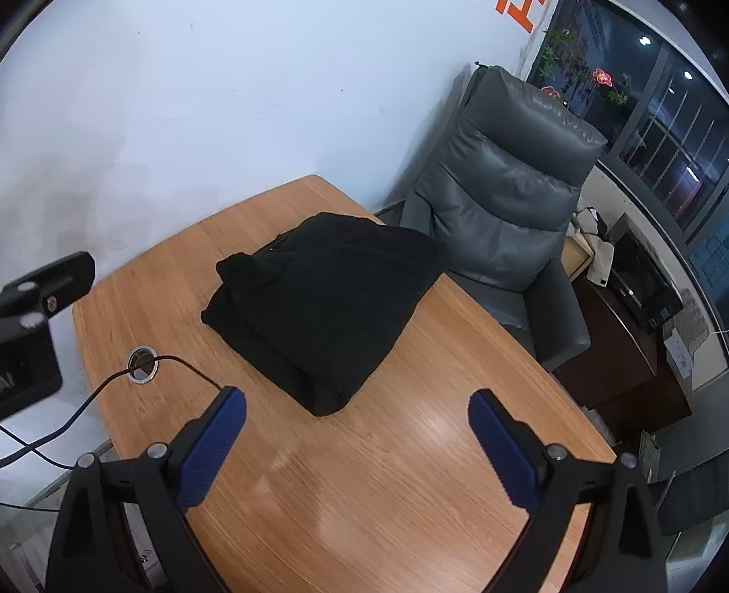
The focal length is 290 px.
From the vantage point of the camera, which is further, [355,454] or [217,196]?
[217,196]

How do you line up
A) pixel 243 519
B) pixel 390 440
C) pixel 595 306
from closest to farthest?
1. pixel 243 519
2. pixel 390 440
3. pixel 595 306

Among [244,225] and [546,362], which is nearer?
[244,225]

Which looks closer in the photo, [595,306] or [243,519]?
[243,519]

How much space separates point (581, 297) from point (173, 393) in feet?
5.117

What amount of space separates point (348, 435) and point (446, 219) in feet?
2.687

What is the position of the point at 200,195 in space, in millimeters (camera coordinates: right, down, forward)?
(-374, -235, 558)

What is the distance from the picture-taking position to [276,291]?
0.365m

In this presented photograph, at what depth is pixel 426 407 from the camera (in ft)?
1.334

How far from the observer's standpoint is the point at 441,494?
0.329 m

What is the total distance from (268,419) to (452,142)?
99.7 centimetres

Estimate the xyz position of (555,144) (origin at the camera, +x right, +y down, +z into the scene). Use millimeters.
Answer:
(629, -509, 707)

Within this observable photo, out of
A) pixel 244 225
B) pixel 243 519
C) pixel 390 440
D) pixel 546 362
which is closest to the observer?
pixel 243 519

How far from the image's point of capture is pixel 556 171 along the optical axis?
30.50 inches

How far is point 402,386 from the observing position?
16.52 inches

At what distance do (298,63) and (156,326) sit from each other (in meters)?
0.627

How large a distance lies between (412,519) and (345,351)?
0.256m

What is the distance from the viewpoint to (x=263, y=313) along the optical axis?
0.356m

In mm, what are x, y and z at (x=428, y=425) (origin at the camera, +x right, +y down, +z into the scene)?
(95, 189, 390)

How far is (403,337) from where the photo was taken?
1.545 feet

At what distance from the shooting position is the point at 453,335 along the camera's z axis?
0.494m

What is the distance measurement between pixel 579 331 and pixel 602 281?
0.480 m

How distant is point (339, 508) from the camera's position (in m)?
0.298
